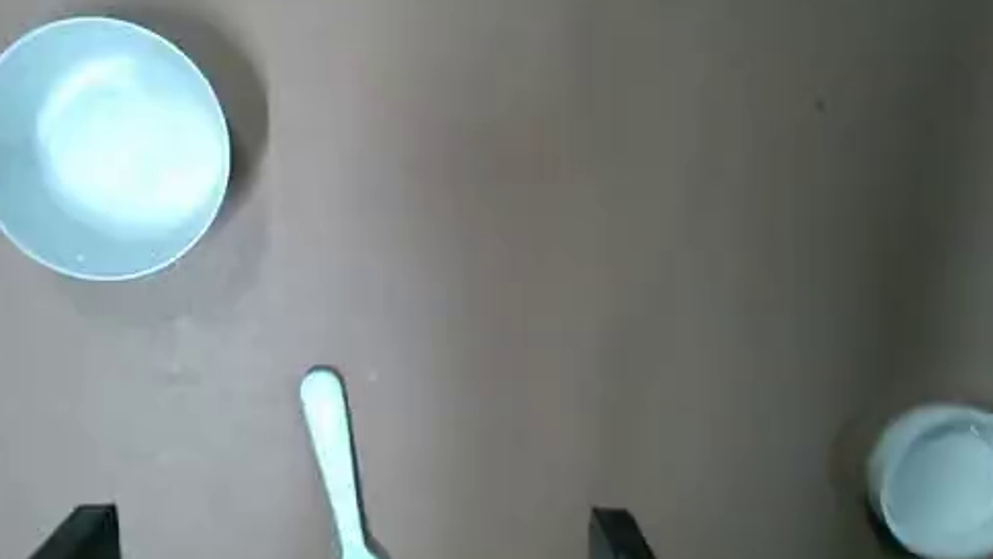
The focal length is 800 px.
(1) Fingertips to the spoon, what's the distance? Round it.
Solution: Close to 0.29 m.
